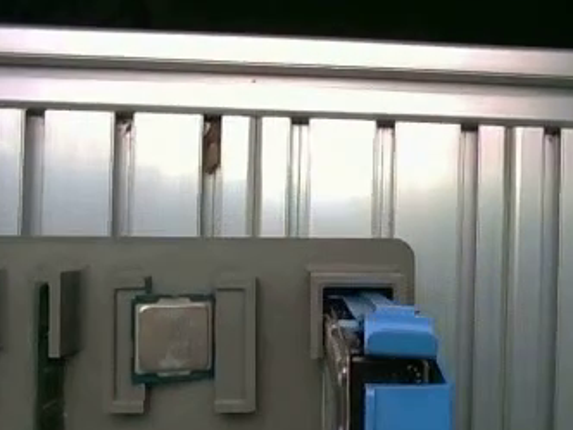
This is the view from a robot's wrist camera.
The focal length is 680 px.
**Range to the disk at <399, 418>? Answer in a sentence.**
I'd say 15.4 centimetres.

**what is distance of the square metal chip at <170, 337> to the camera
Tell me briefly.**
Close to 30.2 centimetres.

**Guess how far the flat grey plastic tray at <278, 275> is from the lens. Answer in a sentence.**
I'd say 30.9 centimetres.

